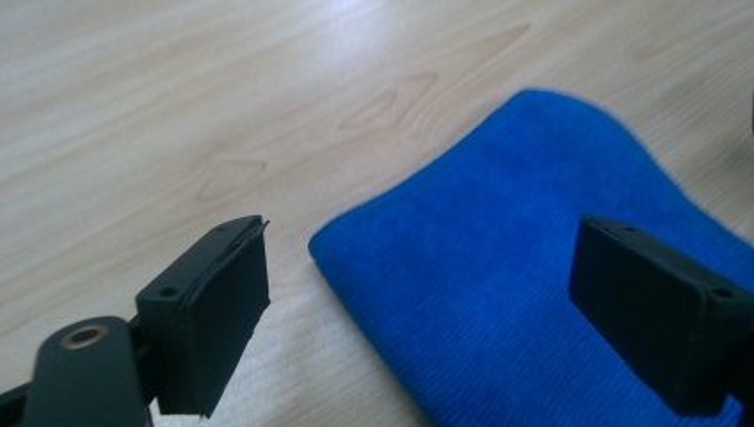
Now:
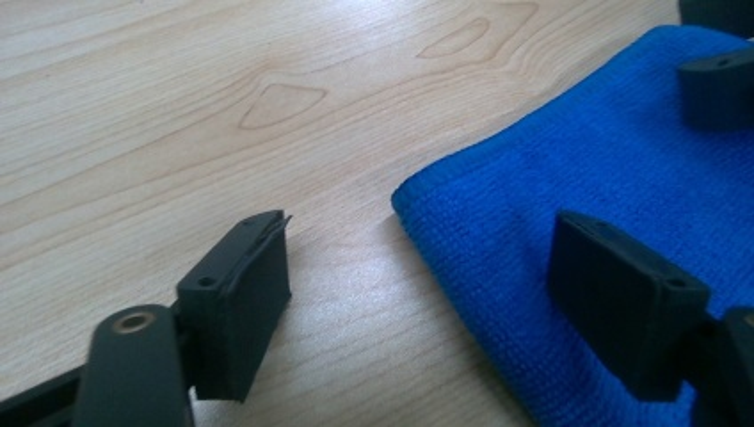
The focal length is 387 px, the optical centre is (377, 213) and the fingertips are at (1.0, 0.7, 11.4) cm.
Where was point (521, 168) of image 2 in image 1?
[412, 215]
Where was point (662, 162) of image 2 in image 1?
[523, 202]
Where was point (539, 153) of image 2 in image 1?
[427, 200]
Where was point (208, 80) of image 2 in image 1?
[173, 162]
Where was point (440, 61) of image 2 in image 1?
[355, 130]
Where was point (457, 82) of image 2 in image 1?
[369, 147]
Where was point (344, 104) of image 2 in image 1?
[279, 173]
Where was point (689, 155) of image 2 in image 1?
[545, 194]
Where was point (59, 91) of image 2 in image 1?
[59, 181]
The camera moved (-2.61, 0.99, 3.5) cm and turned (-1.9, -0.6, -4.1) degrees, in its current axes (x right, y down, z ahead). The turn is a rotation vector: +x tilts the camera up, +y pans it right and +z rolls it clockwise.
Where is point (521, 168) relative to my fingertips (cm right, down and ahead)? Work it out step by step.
Match in image 1: (412, 215)
Lens distortion: small
Corrected for the turn = (412, 215) rotated by (1.9, 0.6, 4.1) degrees = (416, 205)
Shift in x = 416 - 521 = -105 px
Pixels from centre = 416 - 377 = 39 px
Depth = (focal length * move right - pixels from centre * move ahead) / shift = (387 * (-2.61) - 39 * 3.5) / (-105) = (-1010.07 - 136.5) / (-105) = -1146.57 / (-105) = 10.9 cm
Right of the camera = (x - centre x) * depth / focal length = (521 - 377) * 10.9 / 387 = 4.1 cm
Down from the camera = (y - centre y) * depth / focal length = (168 - 213) * 10.9 / 387 = -1.3 cm
Offset = (right, down, depth) - fingertips = (4.1, -1.3, 10.9) - (1.0, 0.7, 11.4) = (3.1, -2.0, -0.5) cm
Would the fingertips close on that exact spot? no
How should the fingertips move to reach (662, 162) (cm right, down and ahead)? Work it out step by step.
Match in image 1: (523, 202)
Lens distortion: small
Corrected for the turn = (523, 202) rotated by (1.9, 0.6, 4.1) degrees = (529, 200)
Shift in x = 529 - 662 = -133 px
Pixels from centre = 529 - 377 = 152 px
Depth = (focal length * move right - pixels from centre * move ahead) / shift = (387 * (-2.61) - 152 * 3.5) / (-133) = (-1010.07 - 532) / (-133) = -1542.07 / (-133) = 11.6 cm
Right of the camera = (x - centre x) * depth / focal length = (662 - 377) * 11.6 / 387 = 8.5 cm
Down from the camera = (y - centre y) * depth / focal length = (162 - 213) * 11.6 / 387 = -1.5 cm
Offset = (right, down, depth) - fingertips = (8.5, -1.5, 11.6) - (1.0, 0.7, 11.4) = (7.5, -2.2, 0.2) cm
Would the fingertips close on that exact spot? no
